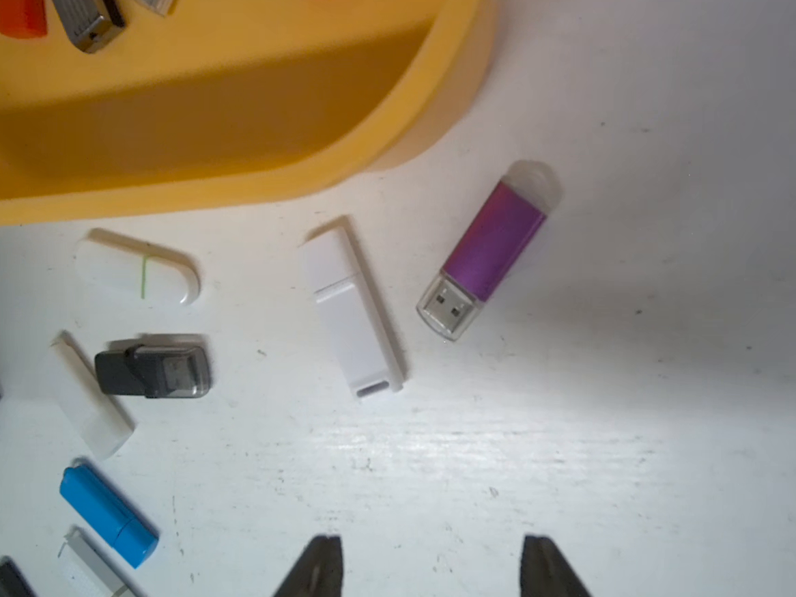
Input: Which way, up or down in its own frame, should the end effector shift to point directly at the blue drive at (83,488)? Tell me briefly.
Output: You'd move down.
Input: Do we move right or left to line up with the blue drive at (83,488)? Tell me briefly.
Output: Easy: left.
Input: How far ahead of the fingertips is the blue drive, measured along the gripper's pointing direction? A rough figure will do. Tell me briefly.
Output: Something like 8 cm.
